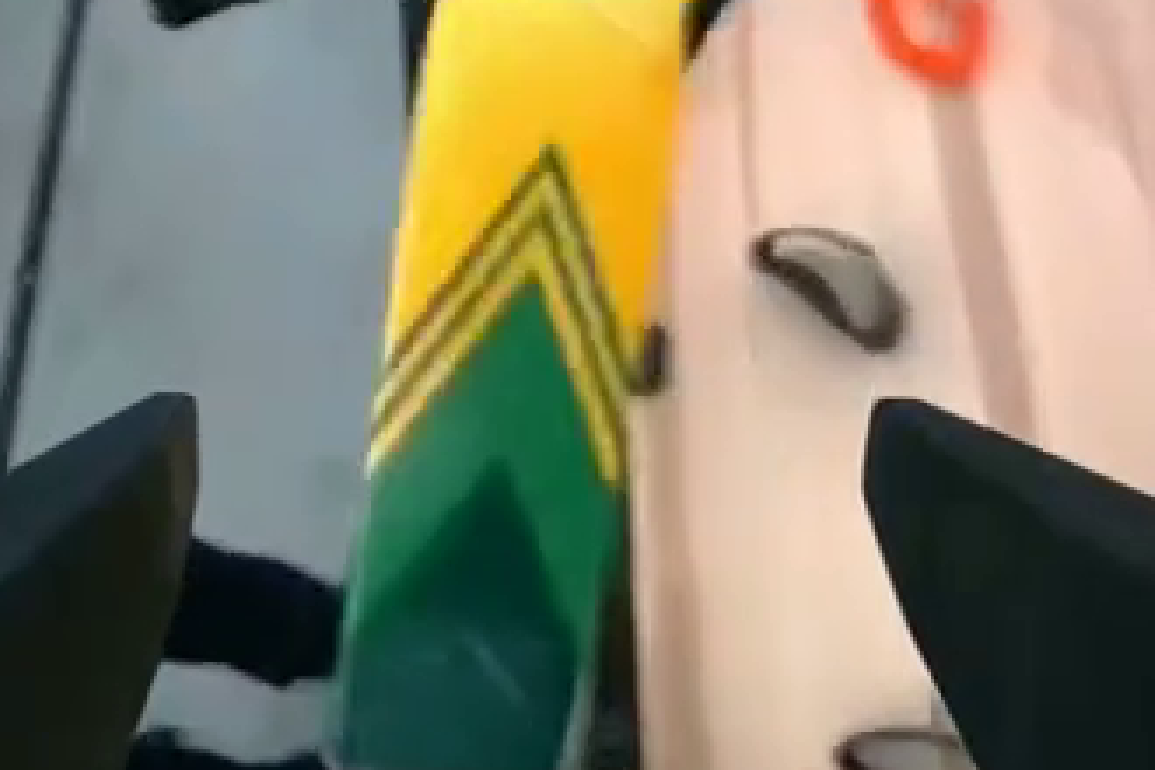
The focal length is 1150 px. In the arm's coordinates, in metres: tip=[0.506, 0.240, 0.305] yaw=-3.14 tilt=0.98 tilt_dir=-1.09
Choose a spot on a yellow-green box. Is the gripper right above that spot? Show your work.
Yellow-green box: pixel (516, 316)
Spot straight below the gripper: (605, 475)
Error right in the image ≈ -0.003 m
Error up in the image ≈ 0.015 m
Image right, in the arm's axes = (cos(yaw), sin(yaw)) = (cos(-3.14), sin(-3.14)) = (-1.000, -0.002)
Image up, in the arm's axes = (-sin(yaw), cos(yaw)) = (0.002, -1.000)
Move = error right * image right + error up * image up = -0.003 * (-1.000, -0.002) + 0.015 * (0.002, -1.000) = (0.003, -0.015) m
Target = tip + move = (0.506, 0.240) + (0.003, -0.015) = (0.509, 0.225) m
Length of the move = sqrt(0.003^2 + (-0.015)^2) = 0.015 m
Lined up (within 0.02 m)? 0.015 < 0.02, so yes
